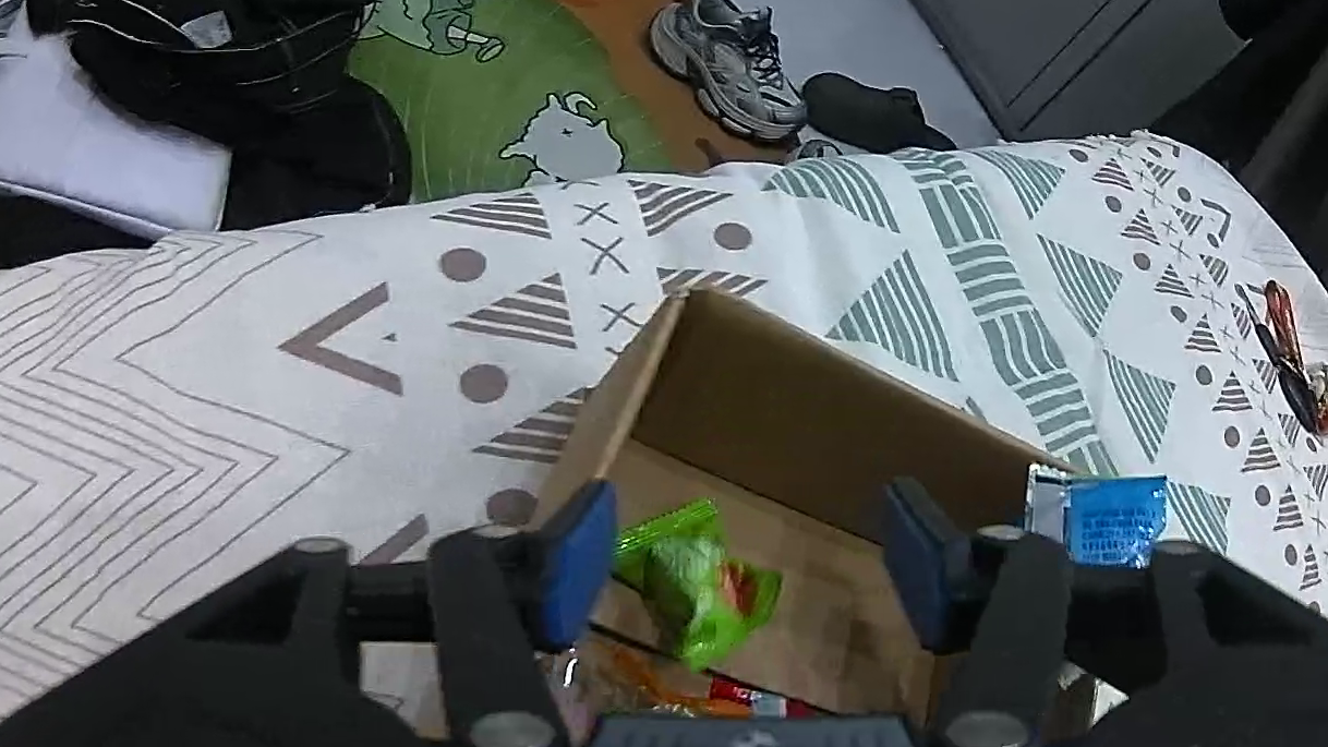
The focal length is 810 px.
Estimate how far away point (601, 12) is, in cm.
111.8
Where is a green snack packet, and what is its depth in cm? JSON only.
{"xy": [702, 579], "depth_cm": 23.1}
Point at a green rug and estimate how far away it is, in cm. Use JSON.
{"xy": [500, 67], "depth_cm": 98.1}
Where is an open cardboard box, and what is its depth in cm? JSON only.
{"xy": [817, 383], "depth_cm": 24.3}
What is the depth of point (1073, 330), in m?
0.45
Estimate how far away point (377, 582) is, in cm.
8.9
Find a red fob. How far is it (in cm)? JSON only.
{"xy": [1302, 377], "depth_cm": 53.9}
